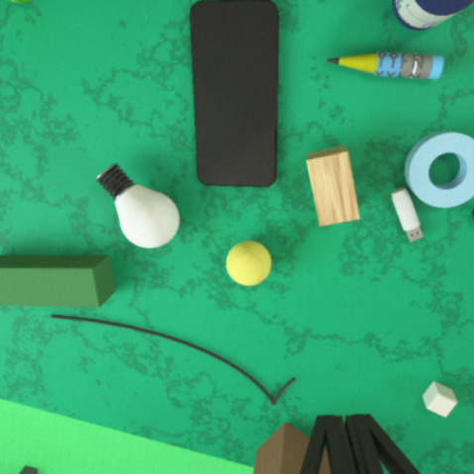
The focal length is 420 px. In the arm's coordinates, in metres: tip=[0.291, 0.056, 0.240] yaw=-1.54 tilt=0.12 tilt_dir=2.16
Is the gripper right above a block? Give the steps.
Block: pixel (333, 186)
Spot straight below the gripper: (322, 190)
Error right in the picture ≈ 0.008 m
Error up in the picture ≈ 0.003 m
Picture right, in the arm's axes = (cos(yaw), sin(yaw)) = (cos(-1.54), sin(-1.54)) = (0.031, -1.000)
Picture up, in the arm's axes = (-sin(yaw), cos(yaw)) = (1.000, 0.031)
Move = error right × picture right + error up × picture up = 0.008 × (0.031, -1.000) + 0.003 × (1.000, 0.031) = (0.003, -0.008) m
Target = tip + move = (0.291, 0.056) + (0.003, -0.008) = (0.294, 0.048) m
Distance to move = √(0.003² + (-0.008)²) = 0.009 m
Lined up (within 0.02 m)? 0.009 < 0.02, so yes
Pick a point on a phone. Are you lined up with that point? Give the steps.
Phone: pixel (235, 91)
Spot straight below the gripper: (322, 190)
Error right in the picture ≈ -0.076 m
Error up in the picture ≈ 0.080 m
Picture right, in the arm's axes = (cos(yaw), sin(yaw)) = (cos(-1.54), sin(-1.54)) = (0.031, -1.000)
Picture up, in the arm's axes = (-sin(yaw), cos(yaw)) = (1.000, 0.031)
Move = error right × picture right + error up × picture up = -0.076 × (0.031, -1.000) + 0.080 × (1.000, 0.031) = (0.078, 0.078) m
Target = tip + move = (0.291, 0.056) + (0.078, 0.078) = (0.369, 0.134) m
Distance to move = √(0.078² + 0.078²) = 0.110 m
Lined up (within 0.02 m)? 0.110 ≥ 0.02, so no
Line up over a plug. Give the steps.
Plug: pixel (407, 213)
Spot straight below the gripper: (322, 190)
Error right in the picture ≈ 0.077 m
Error up in the picture ≈ -0.030 m
Picture right, in the arm's axes = (cos(yaw), sin(yaw)) = (cos(-1.54), sin(-1.54)) = (0.031, -1.000)
Picture up, in the arm's axes = (-sin(yaw), cos(yaw)) = (1.000, 0.031)
Move = error right × picture right + error up × picture up = 0.077 × (0.031, -1.000) + (-0.030) × (1.000, 0.031) = (-0.028, -0.078) m
Target = tip + move = (0.291, 0.056) + (-0.028, -0.078) = (0.263, -0.022) m
Distance to move = √((-0.028)² + (-0.078)²) = 0.083 m
Already lined up (within 0.02 m)? 0.083 ≥ 0.02, so no
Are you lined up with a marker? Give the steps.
Marker: pixel (395, 64)
Spot straight below the gripper: (322, 190)
Error right in the picture ≈ 0.057 m
Error up in the picture ≈ 0.096 m
Picture right, in the arm's axes = (cos(yaw), sin(yaw)) = (cos(-1.54), sin(-1.54)) = (0.031, -1.000)
Picture up, in the arm's axes = (-sin(yaw), cos(yaw)) = (1.000, 0.031)
Move = error right × picture right + error up × picture up = 0.057 × (0.031, -1.000) + 0.096 × (1.000, 0.031) = (0.098, -0.054) m
Target = tip + move = (0.291, 0.056) + (0.098, -0.054) = (0.389, 0.002) m
Distance to move = √(0.098² + (-0.054)²) = 0.112 m
Lined up (within 0.02 m)? 0.112 ≥ 0.02, so no
